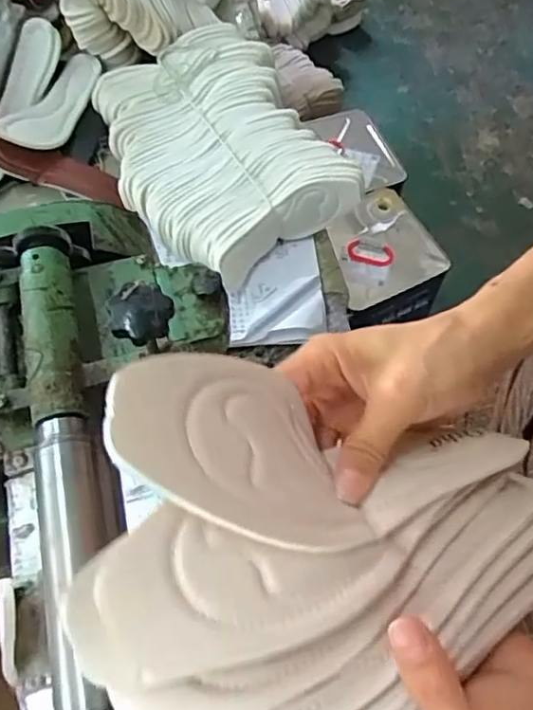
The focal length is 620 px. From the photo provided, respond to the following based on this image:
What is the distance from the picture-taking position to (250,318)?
708 millimetres

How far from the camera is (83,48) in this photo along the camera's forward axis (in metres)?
0.886

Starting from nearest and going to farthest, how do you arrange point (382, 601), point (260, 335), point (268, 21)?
1. point (382, 601)
2. point (260, 335)
3. point (268, 21)

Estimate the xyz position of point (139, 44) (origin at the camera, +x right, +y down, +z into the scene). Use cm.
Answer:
(-17.8, -43.8, 86.2)

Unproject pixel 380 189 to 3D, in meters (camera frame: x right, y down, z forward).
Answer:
(0.240, -0.349, 1.282)

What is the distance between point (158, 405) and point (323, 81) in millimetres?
1760

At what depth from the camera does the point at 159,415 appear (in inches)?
9.40

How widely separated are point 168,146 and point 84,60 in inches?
8.76

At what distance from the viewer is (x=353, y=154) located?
1341 mm

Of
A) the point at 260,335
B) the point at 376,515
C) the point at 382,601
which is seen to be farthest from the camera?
the point at 260,335

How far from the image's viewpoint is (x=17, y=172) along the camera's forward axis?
808 mm

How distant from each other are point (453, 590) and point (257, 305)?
486 mm

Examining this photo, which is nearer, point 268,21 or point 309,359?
point 309,359

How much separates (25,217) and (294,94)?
1422 mm

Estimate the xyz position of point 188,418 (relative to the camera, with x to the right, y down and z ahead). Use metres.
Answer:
(-0.030, 0.025, 0.245)

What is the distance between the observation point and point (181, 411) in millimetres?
244

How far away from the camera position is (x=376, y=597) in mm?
251

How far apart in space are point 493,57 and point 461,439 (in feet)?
6.720

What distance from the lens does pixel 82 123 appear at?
87.5 centimetres

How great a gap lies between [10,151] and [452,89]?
1.564 metres

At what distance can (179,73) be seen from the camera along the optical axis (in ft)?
2.802

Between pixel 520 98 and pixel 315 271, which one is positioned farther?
pixel 520 98

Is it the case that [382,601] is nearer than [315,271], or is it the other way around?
[382,601]
